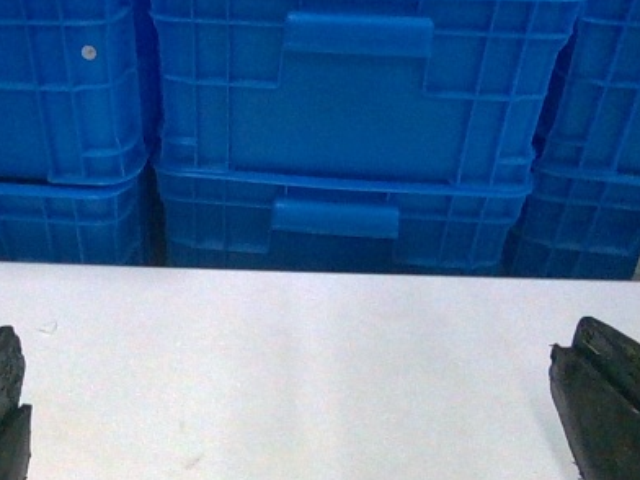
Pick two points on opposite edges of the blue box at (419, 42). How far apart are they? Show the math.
Real span ~ 29.1 cm
Edges: (160, 36), (560, 46)
Apparent span = sqrt((560 - 160)**2 + (46 - 36)**2) = 400 px
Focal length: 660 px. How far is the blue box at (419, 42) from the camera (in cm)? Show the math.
Depth = focal length * real span / apparent span = 660 * 29.1 / 400 = 48.0 cm
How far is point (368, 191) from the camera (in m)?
0.540
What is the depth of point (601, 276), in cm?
60.8
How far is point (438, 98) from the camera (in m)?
0.498
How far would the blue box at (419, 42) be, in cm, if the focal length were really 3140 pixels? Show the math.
Depth = focal length * real span / apparent span = 3140 * 29.1 / 400 = 228.4 cm
